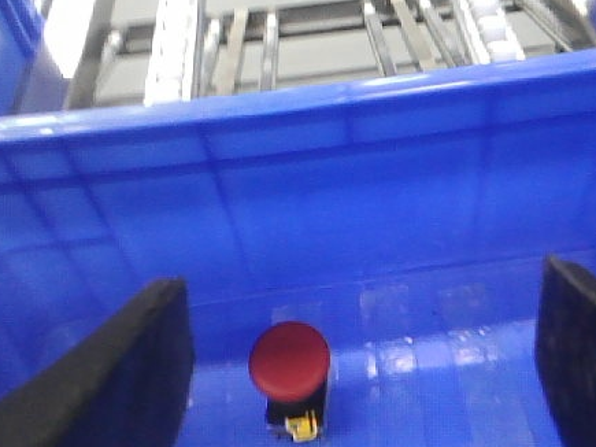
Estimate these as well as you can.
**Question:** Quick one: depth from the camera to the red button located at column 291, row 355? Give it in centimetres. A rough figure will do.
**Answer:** 33 centimetres.

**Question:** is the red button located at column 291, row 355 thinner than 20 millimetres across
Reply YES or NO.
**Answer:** NO.

